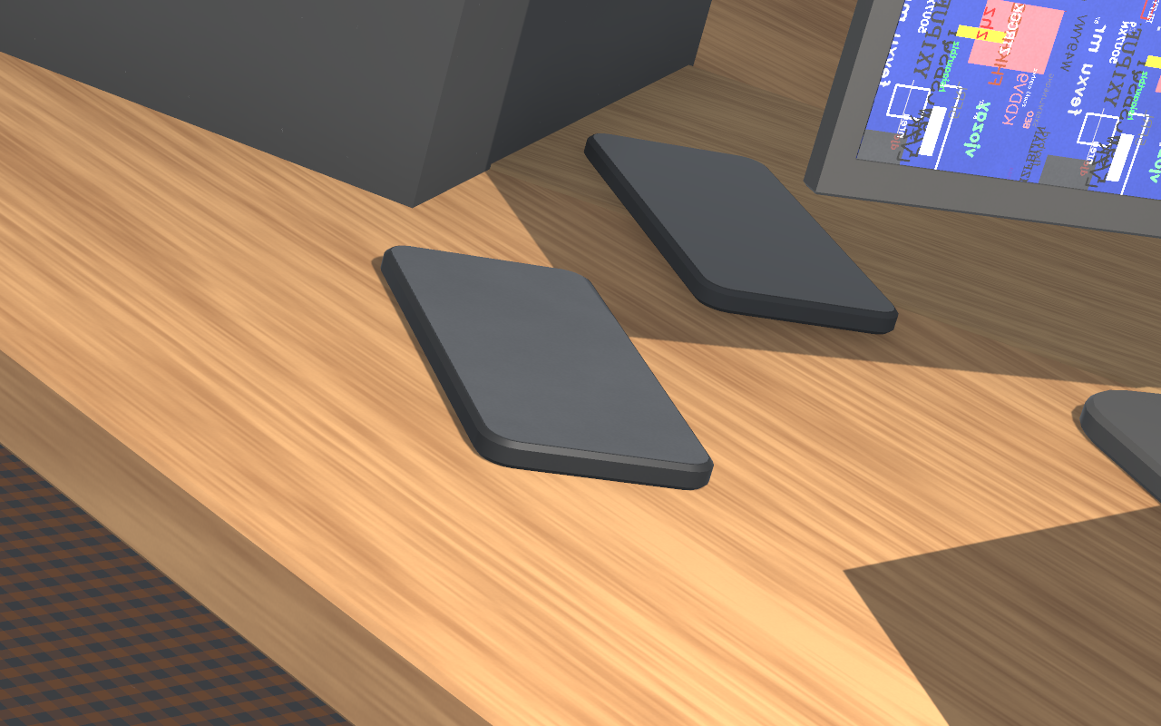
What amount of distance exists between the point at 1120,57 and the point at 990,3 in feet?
0.15

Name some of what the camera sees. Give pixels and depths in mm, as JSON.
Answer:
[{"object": "phone", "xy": [738, 235], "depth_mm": 1024}]

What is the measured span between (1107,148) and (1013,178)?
30mm

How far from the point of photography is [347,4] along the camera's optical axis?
98.1cm

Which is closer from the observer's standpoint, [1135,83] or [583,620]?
[583,620]

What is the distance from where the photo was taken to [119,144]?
0.97 metres

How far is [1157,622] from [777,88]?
0.48 meters

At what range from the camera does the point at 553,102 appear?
109.6cm

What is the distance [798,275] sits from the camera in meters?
1.00

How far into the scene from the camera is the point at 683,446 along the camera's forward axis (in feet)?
2.74

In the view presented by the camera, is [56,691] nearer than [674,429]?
No

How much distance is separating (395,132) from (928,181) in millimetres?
241

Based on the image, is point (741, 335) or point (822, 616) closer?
point (822, 616)

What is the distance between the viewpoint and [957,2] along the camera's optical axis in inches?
30.89

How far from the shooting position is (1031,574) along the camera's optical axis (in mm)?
835

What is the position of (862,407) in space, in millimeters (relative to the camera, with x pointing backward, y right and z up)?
(-927, 89, -14)

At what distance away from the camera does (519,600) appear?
0.73 m

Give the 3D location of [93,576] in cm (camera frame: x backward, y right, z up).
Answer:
(-232.4, -38.4, -16.8)
